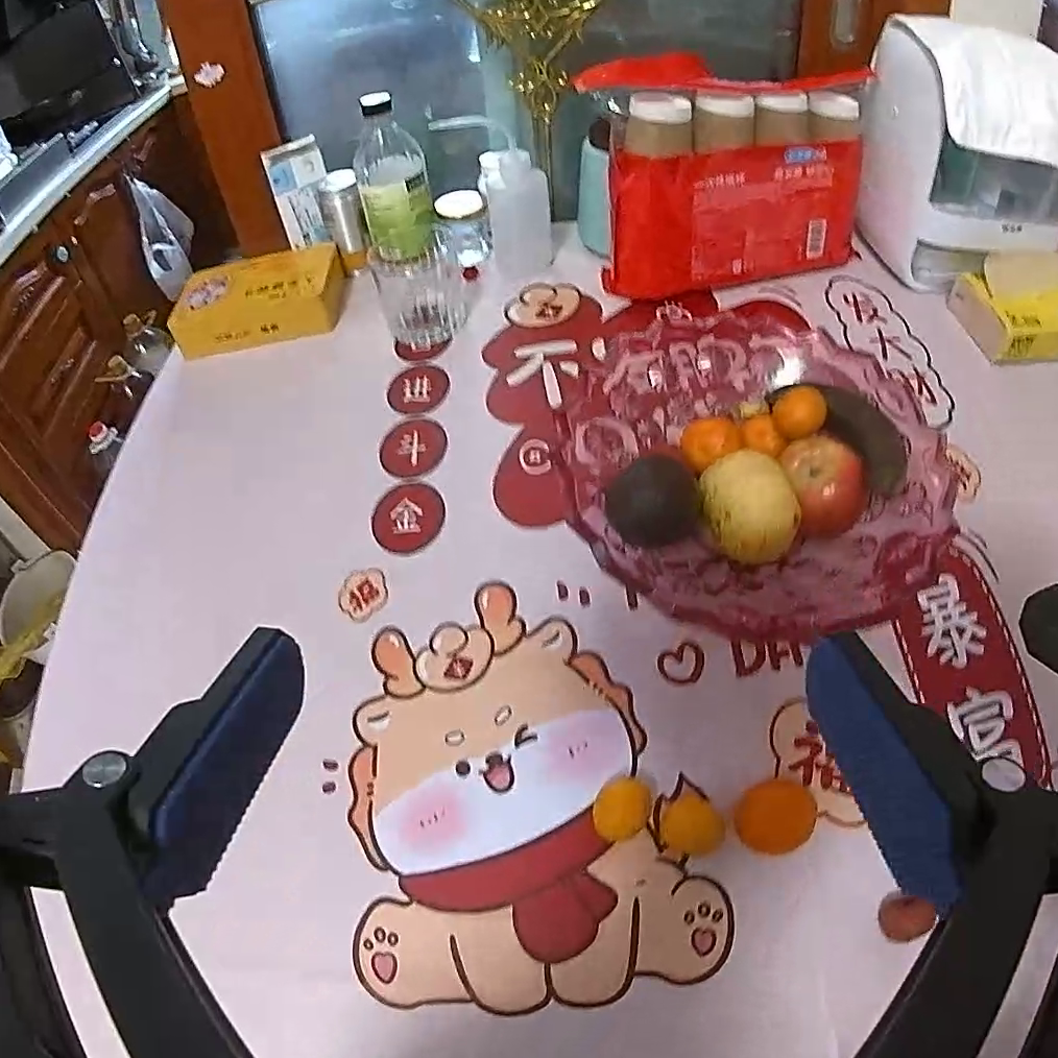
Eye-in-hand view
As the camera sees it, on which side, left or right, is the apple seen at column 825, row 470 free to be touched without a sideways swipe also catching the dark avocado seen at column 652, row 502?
right

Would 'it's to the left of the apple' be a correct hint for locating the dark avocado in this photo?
yes

